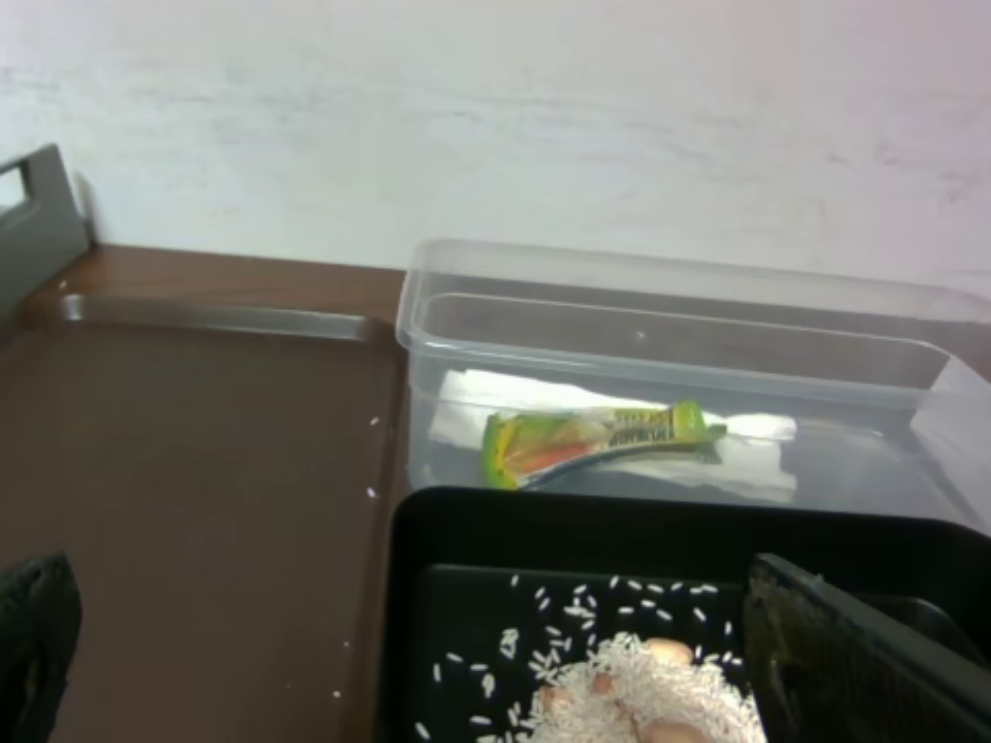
distance left right from fingers to the black tray seen at (x=925, y=568)? Roughly is fine. Tell me briefly.
238 mm to the right, more or less.
Quick check: fingertips to the black tray seen at (x=925, y=568), along the approach axis, how far? Roughly is fine. Tell me briefly.
It's 166 mm.
How far away from the fingertips is the white napkin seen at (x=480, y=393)? Roughly is fine. Tell me briefly.
The white napkin is 226 mm away.
